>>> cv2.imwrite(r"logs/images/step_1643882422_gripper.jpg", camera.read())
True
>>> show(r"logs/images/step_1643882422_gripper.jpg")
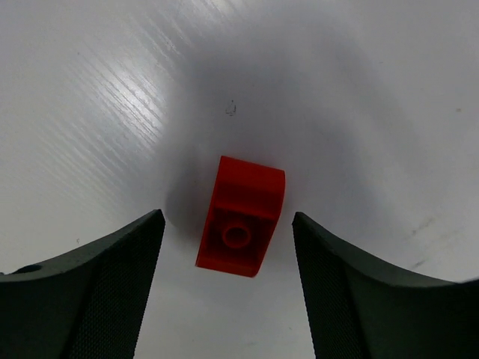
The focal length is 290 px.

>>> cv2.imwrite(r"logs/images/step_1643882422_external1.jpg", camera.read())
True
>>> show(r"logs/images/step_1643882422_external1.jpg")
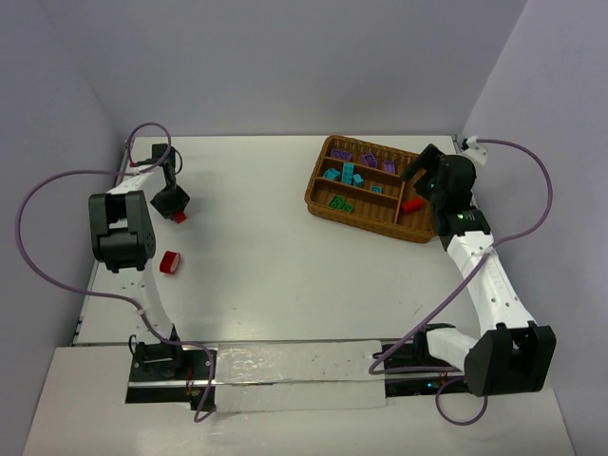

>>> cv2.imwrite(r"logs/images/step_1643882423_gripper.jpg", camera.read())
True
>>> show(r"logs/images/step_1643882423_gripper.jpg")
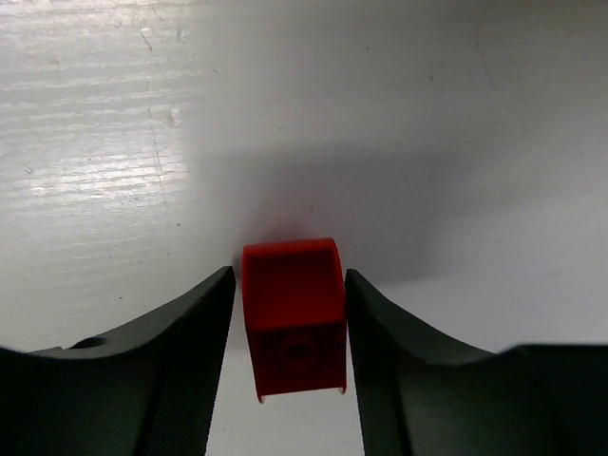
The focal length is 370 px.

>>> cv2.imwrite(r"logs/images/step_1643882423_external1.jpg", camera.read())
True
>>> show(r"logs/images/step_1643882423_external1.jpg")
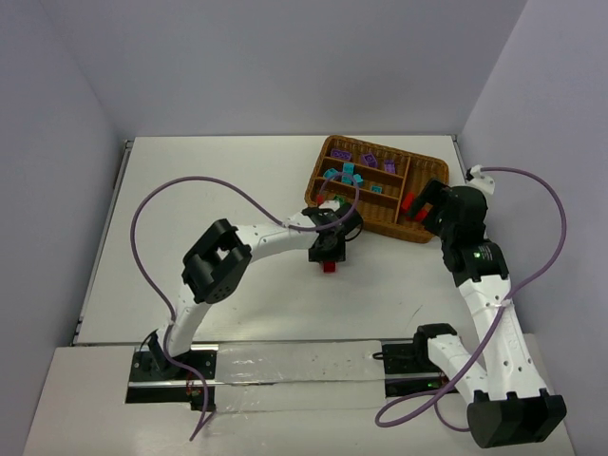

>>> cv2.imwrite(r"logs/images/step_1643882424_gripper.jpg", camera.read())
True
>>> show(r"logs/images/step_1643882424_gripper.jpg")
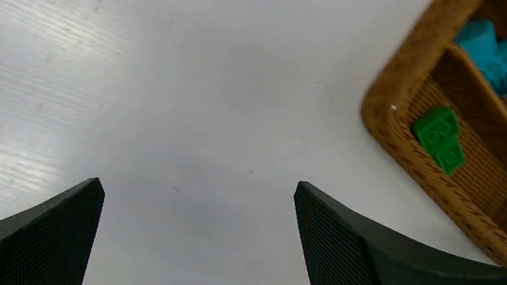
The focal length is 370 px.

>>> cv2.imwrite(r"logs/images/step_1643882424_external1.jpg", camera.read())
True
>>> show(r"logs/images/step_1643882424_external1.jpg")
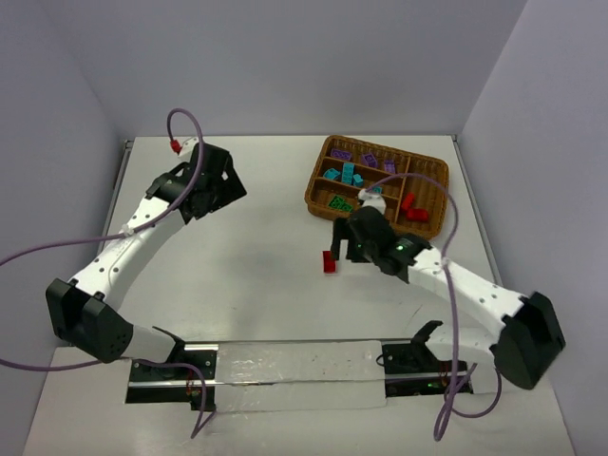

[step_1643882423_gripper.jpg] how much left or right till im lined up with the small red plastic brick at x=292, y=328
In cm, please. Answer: right 0.3
